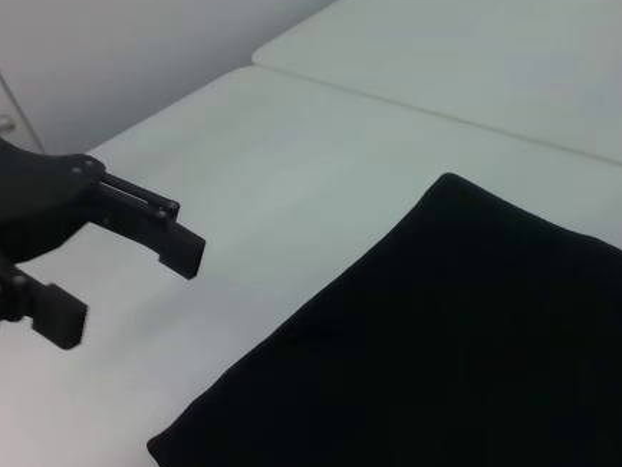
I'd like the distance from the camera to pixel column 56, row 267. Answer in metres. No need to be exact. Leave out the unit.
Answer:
0.70
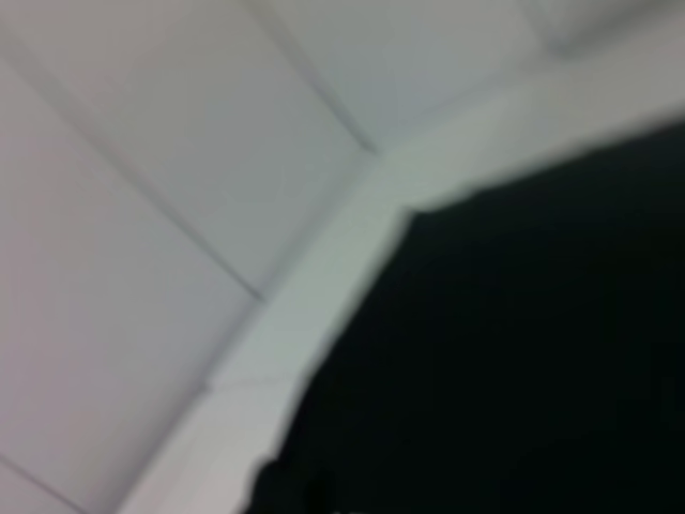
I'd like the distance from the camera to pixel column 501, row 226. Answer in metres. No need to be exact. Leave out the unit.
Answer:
0.67
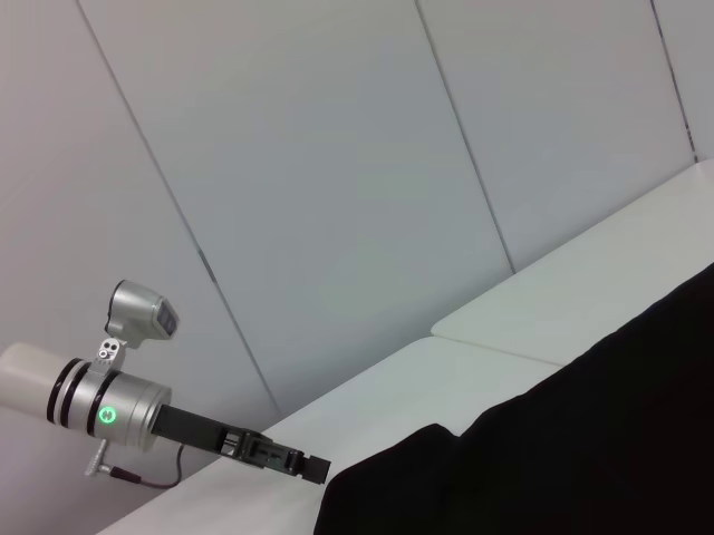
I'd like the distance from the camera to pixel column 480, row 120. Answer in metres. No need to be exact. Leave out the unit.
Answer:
0.96
